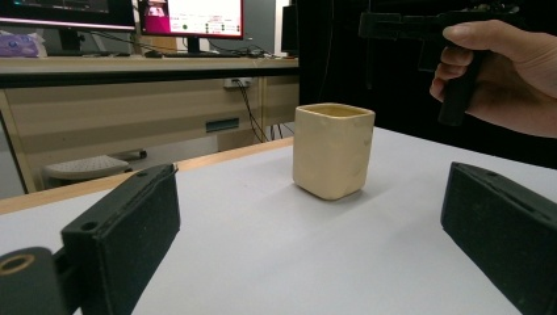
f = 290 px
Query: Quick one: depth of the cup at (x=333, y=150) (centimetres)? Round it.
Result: ~33 cm
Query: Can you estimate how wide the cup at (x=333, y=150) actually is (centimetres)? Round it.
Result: ~10 cm
